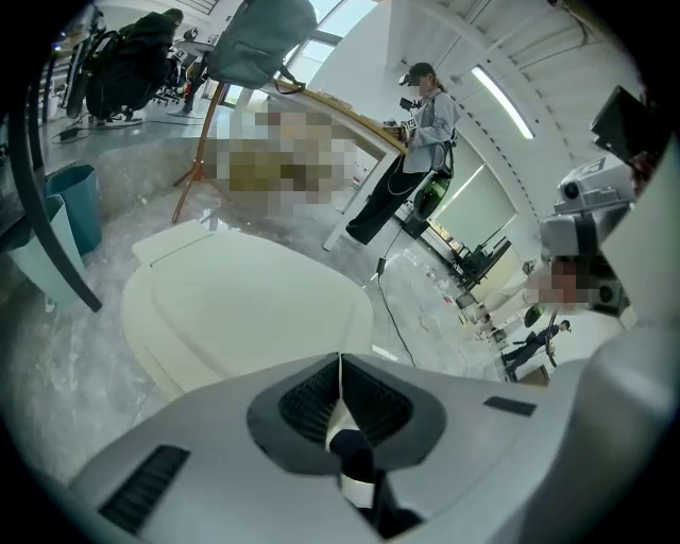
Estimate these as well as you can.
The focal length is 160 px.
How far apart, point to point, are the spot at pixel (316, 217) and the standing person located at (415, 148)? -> 926 mm.
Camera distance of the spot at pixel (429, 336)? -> 1085 mm.
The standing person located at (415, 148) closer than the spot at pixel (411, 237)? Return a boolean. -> True
